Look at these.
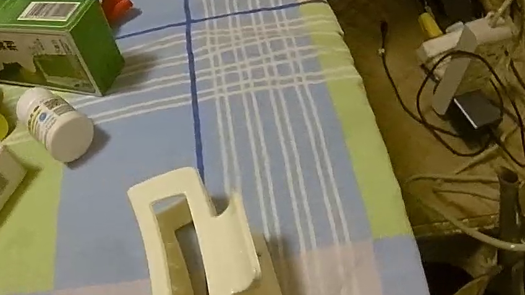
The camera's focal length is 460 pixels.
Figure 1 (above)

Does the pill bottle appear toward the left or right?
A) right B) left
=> B)
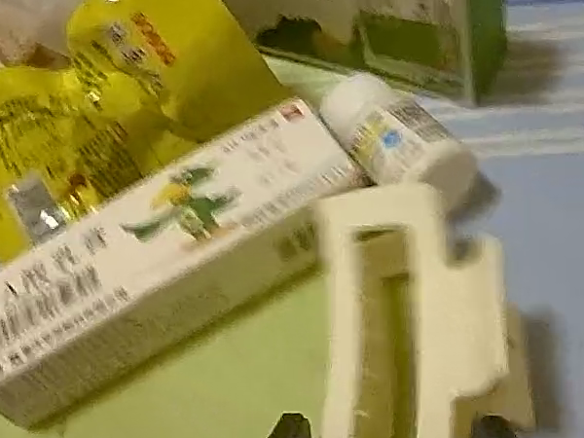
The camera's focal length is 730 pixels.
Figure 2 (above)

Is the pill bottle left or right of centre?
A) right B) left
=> A)
